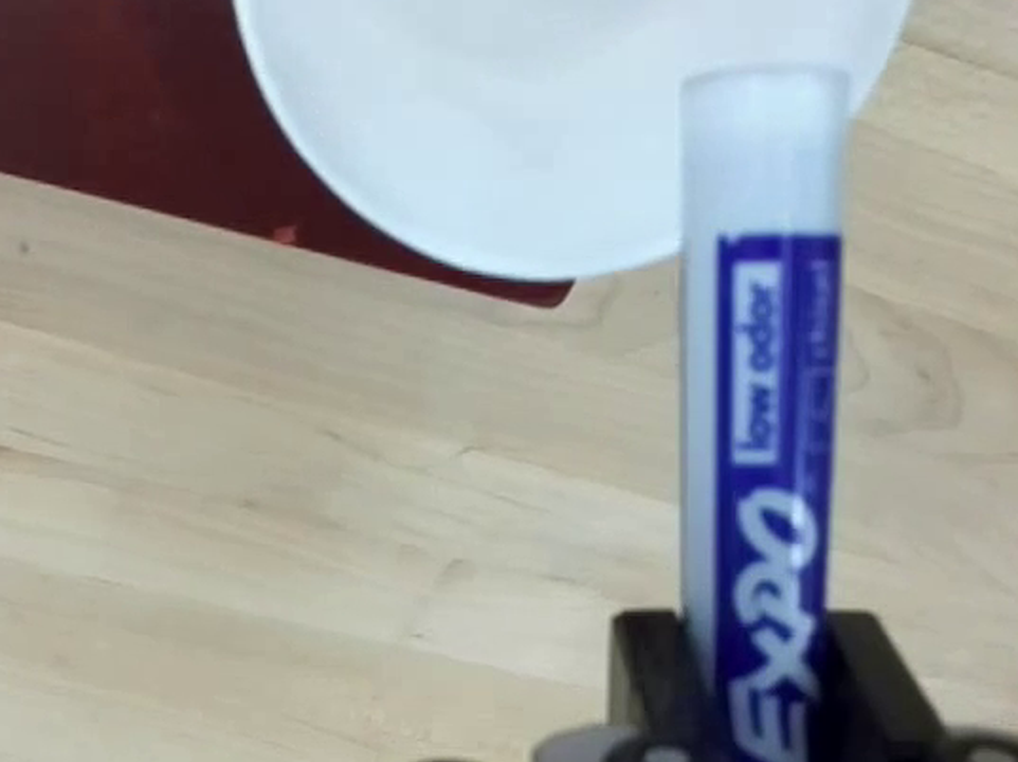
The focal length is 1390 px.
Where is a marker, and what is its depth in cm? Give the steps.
Position in the image: (759, 116)
Edges: (685, 470), (831, 472)
Apparent size = √((831 − 685)² + (472 − 470)²) = 146 px
Real size ≈ 1.6 cm
Distance from the camera = focal length × real size / apparent size = 1390 × 1.6 / 146 = 15.2 cm
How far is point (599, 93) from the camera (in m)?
0.21
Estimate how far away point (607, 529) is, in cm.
44.1
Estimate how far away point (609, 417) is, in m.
0.41
